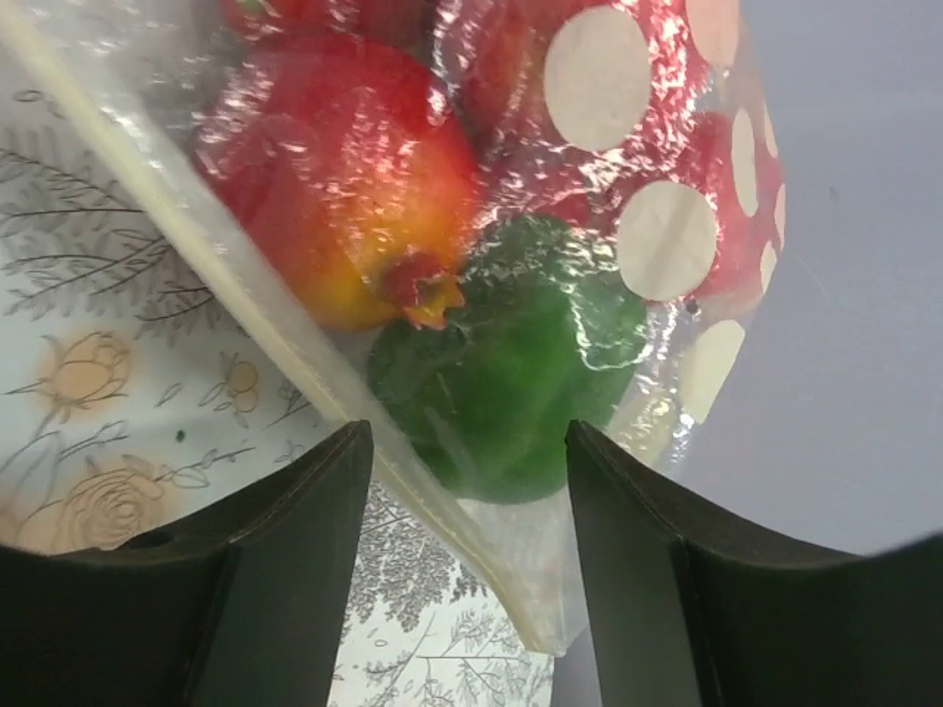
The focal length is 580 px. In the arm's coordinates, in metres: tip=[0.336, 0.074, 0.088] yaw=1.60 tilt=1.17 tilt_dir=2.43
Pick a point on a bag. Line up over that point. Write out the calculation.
Bag: at (489, 220)
Spot straight below the gripper: (466, 434)
Error right in the image ≈ -0.004 m
Error up in the image ≈ 0.053 m
Image right, in the arm's axes = (cos(yaw), sin(yaw)) = (cos(1.60), sin(1.60)) = (-0.029, 1.000)
Image up, in the arm's axes = (-sin(yaw), cos(yaw)) = (-1.000, -0.029)
Move = error right × image right + error up × image up = -0.004 × (-0.029, 1.000) + 0.053 × (-1.000, -0.029) = (-0.053, -0.006) m
New position = tip + move = (0.336, 0.074) + (-0.053, -0.006) = (0.283, 0.068) m
Length of the move = √((-0.053)² + (-0.006)²) = 0.053 m
Lined up already (within 0.02 m)? 0.053 ≥ 0.02, so no
